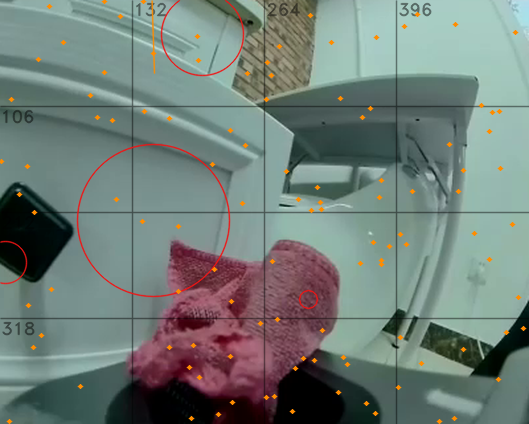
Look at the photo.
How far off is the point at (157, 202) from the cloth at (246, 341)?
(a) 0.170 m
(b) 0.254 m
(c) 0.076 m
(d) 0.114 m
c
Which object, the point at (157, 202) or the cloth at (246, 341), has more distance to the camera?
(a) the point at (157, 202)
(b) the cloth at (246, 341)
a
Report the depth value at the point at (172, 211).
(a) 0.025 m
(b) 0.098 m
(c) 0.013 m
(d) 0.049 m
b
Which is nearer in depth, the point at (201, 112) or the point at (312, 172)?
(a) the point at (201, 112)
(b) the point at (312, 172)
a
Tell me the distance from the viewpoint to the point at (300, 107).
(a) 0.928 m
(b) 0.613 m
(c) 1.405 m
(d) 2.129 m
b
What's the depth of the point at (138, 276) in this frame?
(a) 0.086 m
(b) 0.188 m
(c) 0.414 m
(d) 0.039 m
a
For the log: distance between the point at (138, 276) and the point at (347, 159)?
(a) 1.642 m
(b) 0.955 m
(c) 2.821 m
b
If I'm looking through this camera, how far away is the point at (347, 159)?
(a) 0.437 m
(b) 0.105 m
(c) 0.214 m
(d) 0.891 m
d
